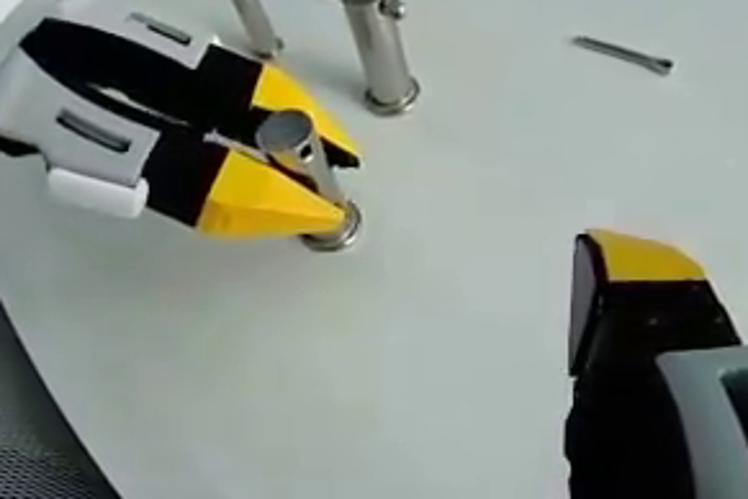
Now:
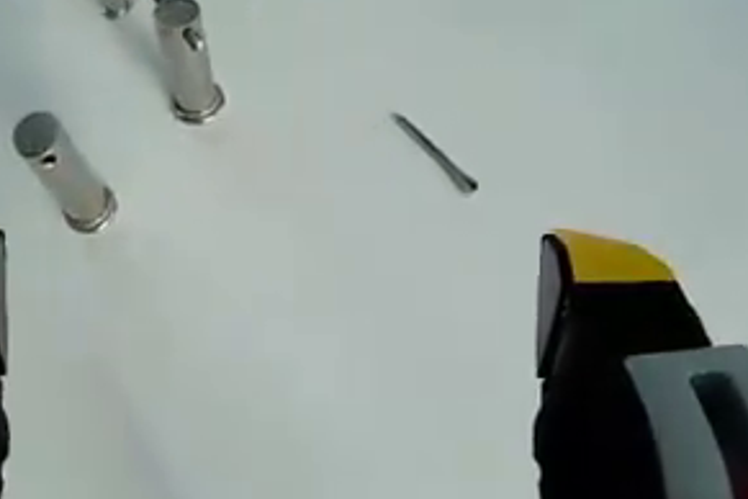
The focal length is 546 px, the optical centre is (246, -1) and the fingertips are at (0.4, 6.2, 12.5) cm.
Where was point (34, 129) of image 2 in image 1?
[284, 124]
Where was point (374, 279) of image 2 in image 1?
[629, 172]
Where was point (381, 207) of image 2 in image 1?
[603, 112]
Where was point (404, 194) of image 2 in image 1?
[613, 94]
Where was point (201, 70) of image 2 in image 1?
[398, 47]
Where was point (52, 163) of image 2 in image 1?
[310, 156]
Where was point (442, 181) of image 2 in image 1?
[641, 73]
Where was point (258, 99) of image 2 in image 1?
[446, 73]
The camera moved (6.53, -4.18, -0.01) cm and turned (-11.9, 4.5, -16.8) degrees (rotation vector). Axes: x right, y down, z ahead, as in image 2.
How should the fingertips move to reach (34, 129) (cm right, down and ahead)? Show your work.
Same point in image 1: (284, 124)
Lens distortion: too large to triangulate
Estimated depth ~ 17.9 cm
Right of the camera ~ -7.5 cm
Down from the camera ~ 4.6 cm
Offset = (right, down, depth) - fingertips = (-7.5, 4.6, 17.9) - (0.4, 6.2, 12.5) = (-7.9, -1.6, 5.4) cm
If I closed now, would that point be between the fingertips? no
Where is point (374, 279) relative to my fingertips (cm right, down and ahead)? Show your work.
Same point in image 1: (629, 172)
Lens distortion: too large to triangulate
Estimated depth ~ 19.3 cm
Right of the camera ~ 5.1 cm
Down from the camera ~ 11.1 cm
Offset = (right, down, depth) - fingertips = (5.1, 11.1, 19.3) - (0.4, 6.2, 12.5) = (4.7, 4.9, 6.8) cm
If I closed now, would that point be between the fingertips? no
